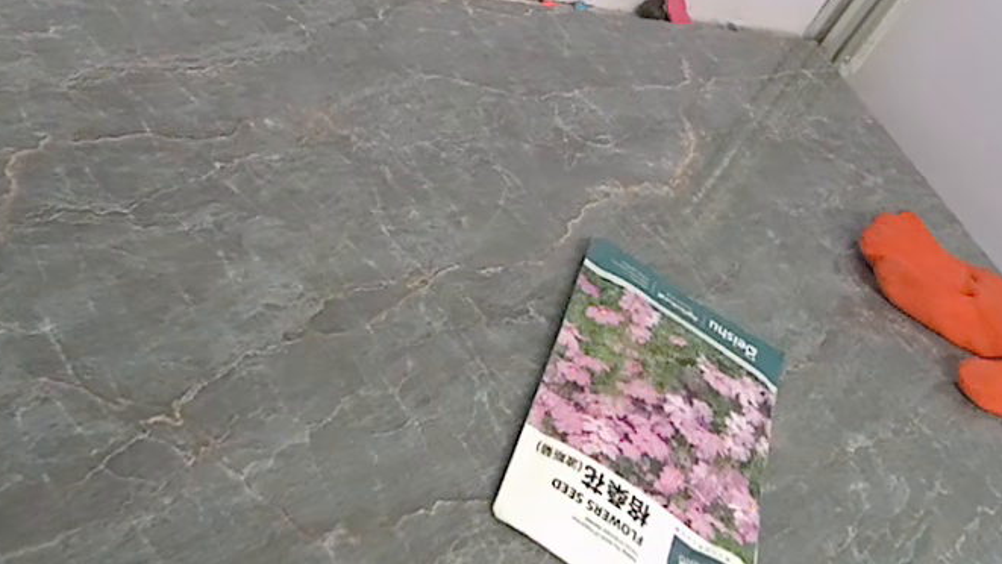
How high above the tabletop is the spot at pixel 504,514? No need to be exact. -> 0 millimeters
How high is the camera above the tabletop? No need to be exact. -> 307 millimeters
